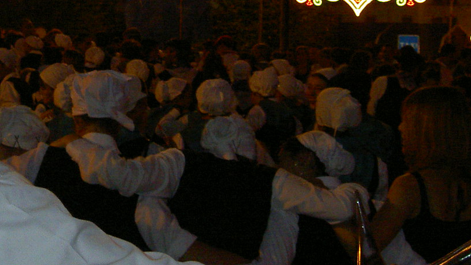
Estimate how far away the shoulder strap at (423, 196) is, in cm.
285.0
